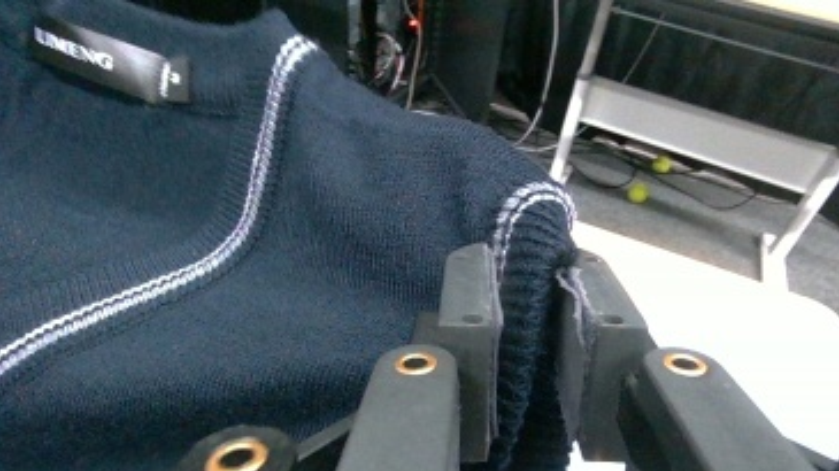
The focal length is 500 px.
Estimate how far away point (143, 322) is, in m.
0.168
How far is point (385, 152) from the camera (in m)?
0.176
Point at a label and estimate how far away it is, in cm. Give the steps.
Location: (88, 53)
Opposite edges: (104, 86), (118, 40)
Size in the image = √((118 − 104)² + (86 − 40)²) = 48 px
True size ≈ 2.0 cm
Distance = focal length × true size ÷ size in the image = 500 × 2.0 ÷ 48 = 20.8 cm
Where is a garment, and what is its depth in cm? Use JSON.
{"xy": [231, 226], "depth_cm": 19.1}
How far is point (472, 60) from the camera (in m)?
1.614
